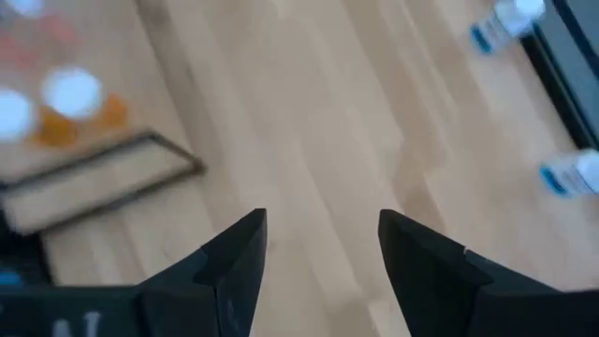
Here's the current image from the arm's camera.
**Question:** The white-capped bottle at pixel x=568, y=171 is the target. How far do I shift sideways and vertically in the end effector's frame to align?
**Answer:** 345 millimetres to the right, 93 millimetres down.

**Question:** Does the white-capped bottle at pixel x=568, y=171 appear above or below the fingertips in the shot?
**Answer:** Above.

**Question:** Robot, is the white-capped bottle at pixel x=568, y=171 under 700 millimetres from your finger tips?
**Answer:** Yes.

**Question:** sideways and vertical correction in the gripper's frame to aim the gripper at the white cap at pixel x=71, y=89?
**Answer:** 226 millimetres to the left, 23 millimetres up.

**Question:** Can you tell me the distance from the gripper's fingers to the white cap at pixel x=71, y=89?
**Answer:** About 296 millimetres.

